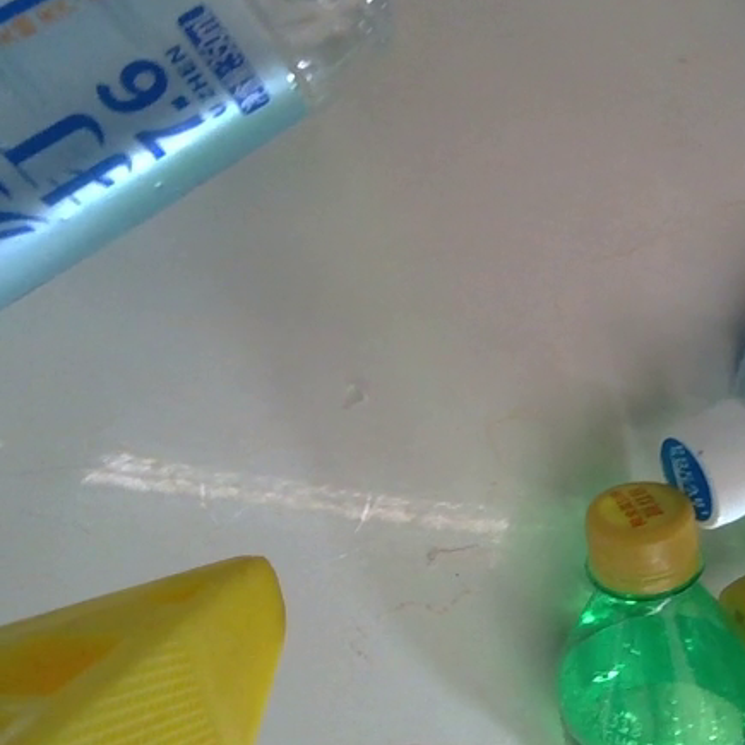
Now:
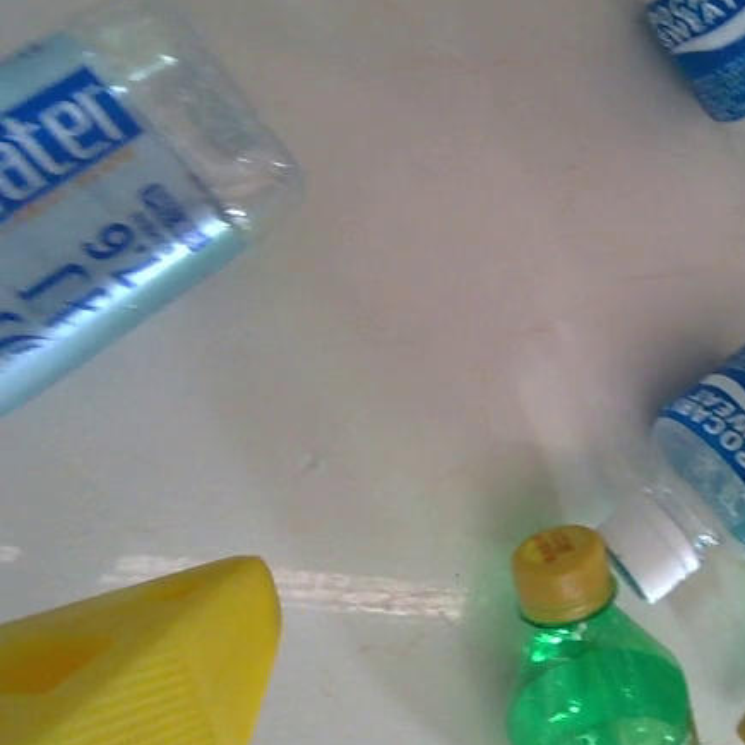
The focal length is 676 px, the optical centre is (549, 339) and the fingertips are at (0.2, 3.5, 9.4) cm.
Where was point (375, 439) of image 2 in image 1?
[430, 371]
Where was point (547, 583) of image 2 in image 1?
[630, 551]
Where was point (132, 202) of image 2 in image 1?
[166, 31]
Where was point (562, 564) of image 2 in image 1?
[650, 531]
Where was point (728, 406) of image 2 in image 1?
out of view
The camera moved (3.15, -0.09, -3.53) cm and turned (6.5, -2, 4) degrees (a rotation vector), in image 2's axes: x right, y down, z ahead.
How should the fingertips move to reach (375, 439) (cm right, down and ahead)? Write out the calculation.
Match in image 1: (430, 371)
Lens distortion: small
Without the rotation = (430, 371) rotated by (-6.5, 2, -4) degrees = (458, 456)
Parallax in x = 458 - 375 = 83 px
Pixels from centre = 458 - 549 = -91 px
Depth = (focal length * move right - pixels from centre * move ahead) / parallax = (676 * 3.15 - (-91) * (-3.53)) / 83 = (2129.4 - 321.23) / 83 = 1808.17 / 83 = 21.8 cm
Right of the camera = (x - centre x) * depth / focal length = (375 - 549) * 21.8 / 676 = -5.6 cm
Down from the camera = (y - centre y) * depth / focal length = (439 - 339) * 21.8 / 676 = 3.2 cm
Offset = (right, down, depth) - fingertips = (-5.6, 3.2, 21.8) - (0.2, 3.5, 9.4) = (-5.8, -0.3, 12.4) cm
Is that point where the fingertips would close? no
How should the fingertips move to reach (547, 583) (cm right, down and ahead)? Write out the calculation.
Match in image 1: (630, 551)
Lens distortion: small
Without the rotation = (630, 551) rotated by (-6.5, 2, -4) degrees = (676, 633)
Parallax in x = 676 - 547 = 129 px
Pixels from centre = 676 - 549 = 127 px
Depth = (focal length * move right - pixels from centre * move ahead) / parallax = (676 * 3.15 - 127 * (-3.53)) / 129 = (2129.4 - (-448.31)) / 129 = 2577.71 / 129 = 20.0 cm
Right of the camera = (x - centre x) * depth / focal length = (547 - 549) * 20.0 / 676 = -0.1 cm
Down from the camera = (y - centre y) * depth / focal length = (583 - 339) * 20.0 / 676 = 7.2 cm
Offset = (right, down, depth) - fingertips = (-0.1, 7.2, 20.0) - (0.2, 3.5, 9.4) = (-0.3, 3.7, 10.6) cm
Is that point where the fingertips would close? no
